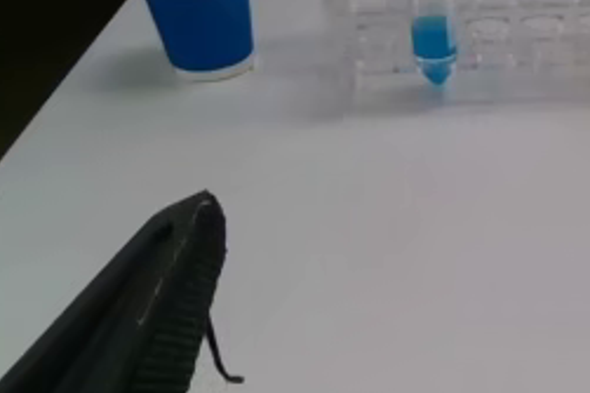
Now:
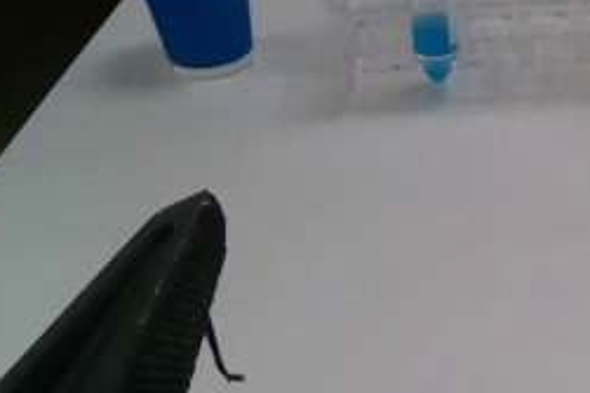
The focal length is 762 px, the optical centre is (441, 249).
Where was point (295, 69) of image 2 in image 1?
[295, 72]
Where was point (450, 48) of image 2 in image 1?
[449, 50]
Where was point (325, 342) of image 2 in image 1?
[325, 343]
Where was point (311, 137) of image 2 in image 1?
[311, 140]
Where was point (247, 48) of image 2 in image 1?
[248, 51]
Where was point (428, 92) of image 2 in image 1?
[428, 95]
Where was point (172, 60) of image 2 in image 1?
[173, 62]
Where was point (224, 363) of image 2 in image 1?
[223, 365]
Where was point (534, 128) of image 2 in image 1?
[533, 130]
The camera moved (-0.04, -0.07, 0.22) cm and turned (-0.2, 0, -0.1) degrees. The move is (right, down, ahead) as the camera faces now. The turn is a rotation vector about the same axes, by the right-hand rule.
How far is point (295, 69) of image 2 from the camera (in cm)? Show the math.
Same point in image 1: (295, 72)
Lens distortion: small
Without the rotation = (295, 72) rotated by (0.2, 0, 0.1) degrees = (295, 69)
Shift in x = 295 - 295 = 0 px, too small to triangulate
Estimated depth ≈ 52.2 cm
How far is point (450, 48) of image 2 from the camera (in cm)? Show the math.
Same point in image 1: (449, 50)
Lens distortion: small
Without the rotation = (449, 50) rotated by (0.2, 0, 0.1) degrees = (449, 47)
Shift in x = 449 - 450 = -1 px, too small to triangulate
Estimated depth ≈ 45.9 cm
